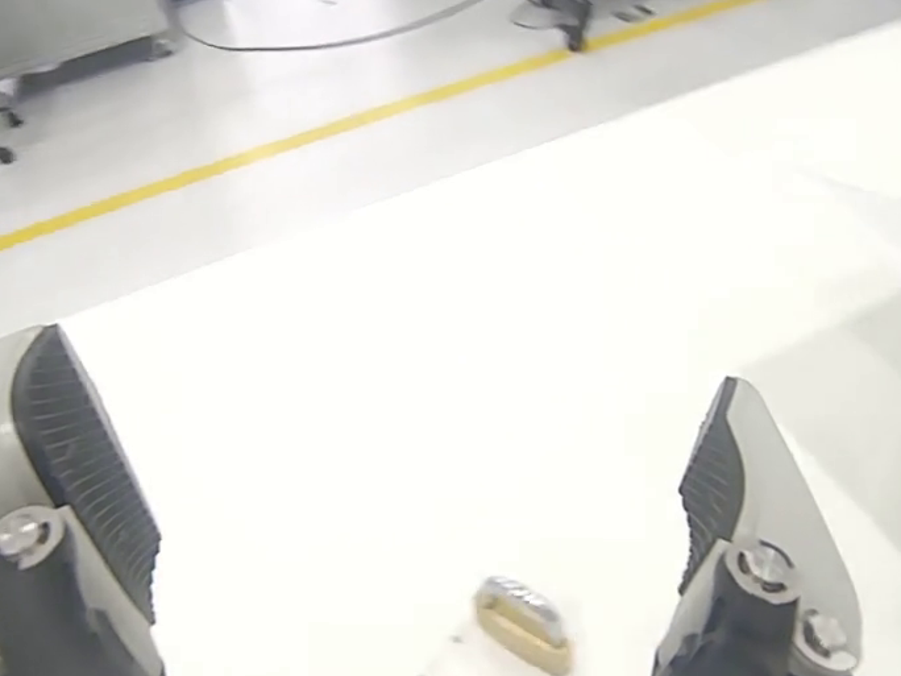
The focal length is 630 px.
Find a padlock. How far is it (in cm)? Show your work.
Location: (527, 621)
Edges: (479, 588), (573, 659)
Apparent span = √((573 − 479)² + (659 − 588)²) = 118 px
Physical span ≈ 5.1 cm
Depth = focal length × physical span / apparent span = 630 × 5.1 / 118 = 27.2 cm
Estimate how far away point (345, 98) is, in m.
2.33
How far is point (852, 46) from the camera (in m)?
0.58
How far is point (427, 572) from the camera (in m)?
0.32
